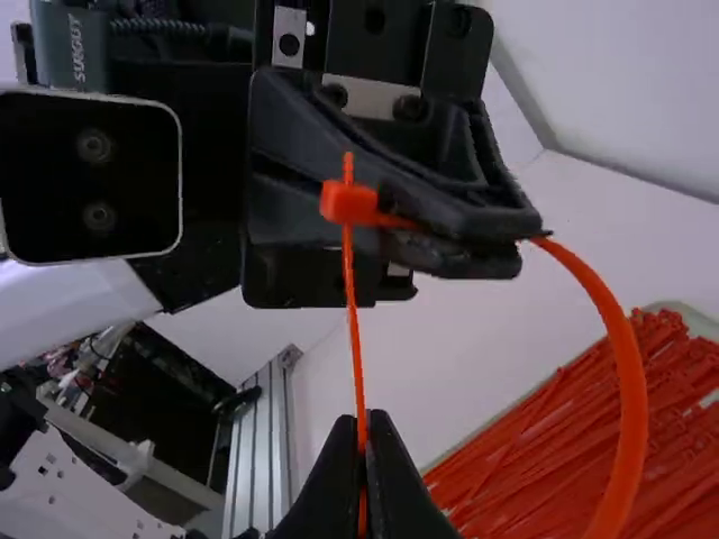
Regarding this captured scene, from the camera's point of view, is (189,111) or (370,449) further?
(189,111)

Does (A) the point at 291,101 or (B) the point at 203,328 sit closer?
(A) the point at 291,101

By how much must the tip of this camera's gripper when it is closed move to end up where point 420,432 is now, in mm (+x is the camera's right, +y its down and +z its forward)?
(77, 170, 475)

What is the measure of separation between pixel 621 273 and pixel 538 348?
0.136m

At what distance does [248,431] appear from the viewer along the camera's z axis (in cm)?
77.8

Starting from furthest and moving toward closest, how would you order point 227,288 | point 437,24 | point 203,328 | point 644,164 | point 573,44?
point 203,328 > point 644,164 > point 573,44 > point 227,288 > point 437,24

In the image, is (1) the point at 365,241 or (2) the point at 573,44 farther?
(2) the point at 573,44

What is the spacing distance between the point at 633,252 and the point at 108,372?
2083 millimetres

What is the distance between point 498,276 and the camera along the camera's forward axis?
7.0 cm

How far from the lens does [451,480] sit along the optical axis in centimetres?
49.0

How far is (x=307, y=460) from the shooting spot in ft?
2.225

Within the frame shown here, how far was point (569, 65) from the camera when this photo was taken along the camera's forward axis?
2.002 feet

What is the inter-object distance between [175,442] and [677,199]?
86.45 inches

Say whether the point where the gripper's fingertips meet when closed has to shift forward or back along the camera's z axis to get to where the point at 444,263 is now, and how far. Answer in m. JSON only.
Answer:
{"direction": "back", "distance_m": 0.027}

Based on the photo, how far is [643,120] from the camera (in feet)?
1.836

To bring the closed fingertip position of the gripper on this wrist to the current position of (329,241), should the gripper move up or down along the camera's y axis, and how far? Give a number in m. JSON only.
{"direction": "up", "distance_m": 0.042}

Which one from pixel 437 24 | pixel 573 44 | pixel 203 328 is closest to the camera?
pixel 437 24

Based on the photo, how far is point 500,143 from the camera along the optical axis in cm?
80.1

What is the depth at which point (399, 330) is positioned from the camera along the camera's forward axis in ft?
2.461

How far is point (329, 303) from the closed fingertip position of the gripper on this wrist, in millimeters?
63

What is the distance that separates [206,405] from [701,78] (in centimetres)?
235.7

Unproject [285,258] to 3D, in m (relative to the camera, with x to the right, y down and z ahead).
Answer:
(-0.023, -0.005, 0.138)

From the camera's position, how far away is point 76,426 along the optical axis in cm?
98.9

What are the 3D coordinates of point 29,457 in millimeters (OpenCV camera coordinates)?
(-244, 135, 321)

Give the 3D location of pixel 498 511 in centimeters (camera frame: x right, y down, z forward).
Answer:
(13.6, 23.5, 43.3)

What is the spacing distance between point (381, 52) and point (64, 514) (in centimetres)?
39.6

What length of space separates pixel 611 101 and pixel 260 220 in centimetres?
63.1
